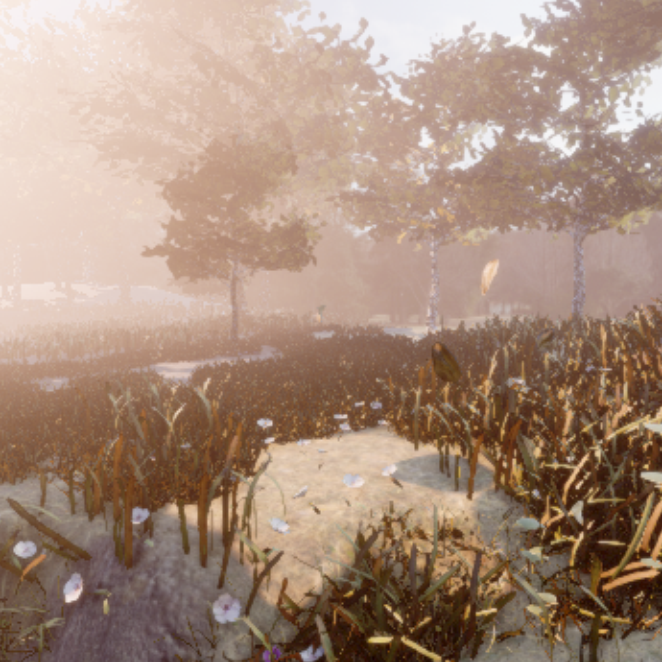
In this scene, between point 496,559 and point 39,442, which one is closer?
point 496,559

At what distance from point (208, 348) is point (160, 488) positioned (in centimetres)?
2060

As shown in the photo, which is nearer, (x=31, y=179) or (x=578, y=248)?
(x=578, y=248)

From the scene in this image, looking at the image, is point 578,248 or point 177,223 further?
point 578,248

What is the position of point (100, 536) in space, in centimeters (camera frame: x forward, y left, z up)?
(696, 263, -233)

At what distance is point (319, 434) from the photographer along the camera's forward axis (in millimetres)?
10553

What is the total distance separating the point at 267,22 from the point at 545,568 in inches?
1516

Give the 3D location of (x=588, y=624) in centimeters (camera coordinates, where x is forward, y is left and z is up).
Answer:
(603, -245, -280)

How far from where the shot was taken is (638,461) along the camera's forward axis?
8.08 meters

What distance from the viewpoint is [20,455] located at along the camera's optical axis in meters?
9.77

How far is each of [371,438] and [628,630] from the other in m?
5.57

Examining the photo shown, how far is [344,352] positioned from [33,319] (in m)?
48.2

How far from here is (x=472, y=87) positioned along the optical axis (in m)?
41.9

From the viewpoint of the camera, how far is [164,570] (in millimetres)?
6170

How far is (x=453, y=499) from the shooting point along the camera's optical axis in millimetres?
7889

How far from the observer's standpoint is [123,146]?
3405cm

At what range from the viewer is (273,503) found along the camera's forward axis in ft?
25.6

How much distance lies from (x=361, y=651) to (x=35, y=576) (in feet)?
12.4

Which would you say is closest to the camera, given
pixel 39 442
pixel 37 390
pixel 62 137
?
pixel 39 442

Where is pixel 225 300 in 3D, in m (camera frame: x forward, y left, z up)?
(66.41, 11.62, 3.41)

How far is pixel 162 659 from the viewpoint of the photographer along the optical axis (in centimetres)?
528

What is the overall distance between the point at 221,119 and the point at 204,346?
1664 centimetres

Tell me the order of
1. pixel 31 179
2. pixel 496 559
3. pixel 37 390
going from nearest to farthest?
pixel 496 559
pixel 37 390
pixel 31 179
